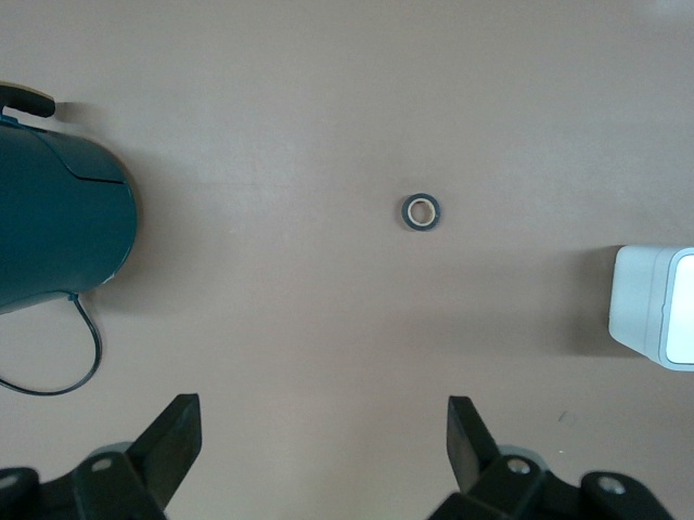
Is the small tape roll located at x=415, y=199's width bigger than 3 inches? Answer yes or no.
No

